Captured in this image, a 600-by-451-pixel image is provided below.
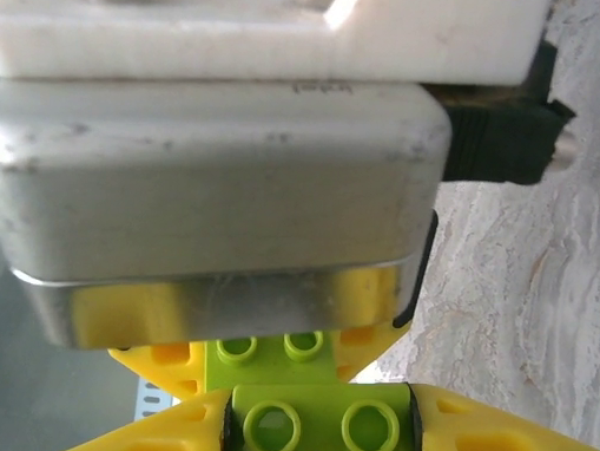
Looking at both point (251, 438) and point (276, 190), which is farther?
point (251, 438)

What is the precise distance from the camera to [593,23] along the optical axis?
0.931 feet

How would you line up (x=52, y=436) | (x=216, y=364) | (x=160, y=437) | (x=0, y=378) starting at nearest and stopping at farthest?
1. (x=160, y=437)
2. (x=216, y=364)
3. (x=52, y=436)
4. (x=0, y=378)

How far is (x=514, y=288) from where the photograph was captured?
10.39 inches

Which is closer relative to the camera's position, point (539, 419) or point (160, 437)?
point (160, 437)

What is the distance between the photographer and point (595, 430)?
226 millimetres

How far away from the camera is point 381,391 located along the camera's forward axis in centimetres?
8.0

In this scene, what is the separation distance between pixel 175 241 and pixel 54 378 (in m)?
0.48

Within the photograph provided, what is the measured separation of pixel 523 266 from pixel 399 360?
0.10 m

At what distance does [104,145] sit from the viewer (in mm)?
42

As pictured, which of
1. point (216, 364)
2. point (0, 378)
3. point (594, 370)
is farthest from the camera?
point (0, 378)

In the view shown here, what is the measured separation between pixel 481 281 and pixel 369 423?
221 millimetres

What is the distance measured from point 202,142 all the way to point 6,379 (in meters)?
0.56

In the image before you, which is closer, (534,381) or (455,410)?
(455,410)

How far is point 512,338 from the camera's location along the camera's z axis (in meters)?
0.26

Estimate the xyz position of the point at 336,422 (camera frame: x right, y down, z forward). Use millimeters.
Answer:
(6, 34, 78)

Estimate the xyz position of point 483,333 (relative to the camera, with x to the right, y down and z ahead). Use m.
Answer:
(0.108, 0.064, 0.266)

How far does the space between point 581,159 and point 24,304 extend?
0.54m

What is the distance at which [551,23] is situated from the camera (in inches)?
11.72

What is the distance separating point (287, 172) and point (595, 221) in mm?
267

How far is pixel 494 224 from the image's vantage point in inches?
11.02

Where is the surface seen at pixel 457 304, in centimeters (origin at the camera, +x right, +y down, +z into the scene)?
(9.7, 4.8, 27.8)

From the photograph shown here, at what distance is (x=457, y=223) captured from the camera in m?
0.29
